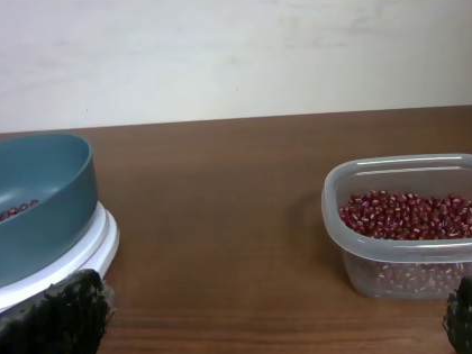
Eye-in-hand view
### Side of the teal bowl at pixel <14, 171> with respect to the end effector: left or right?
I'm going with left.

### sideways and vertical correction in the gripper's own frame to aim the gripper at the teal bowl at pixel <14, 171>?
Aligning the claw with the teal bowl at pixel <14, 171> in the tool frame takes 27.4 cm left and 9.4 cm down.

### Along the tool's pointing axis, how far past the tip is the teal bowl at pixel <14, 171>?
The teal bowl at pixel <14, 171> is 25.4 cm ahead.

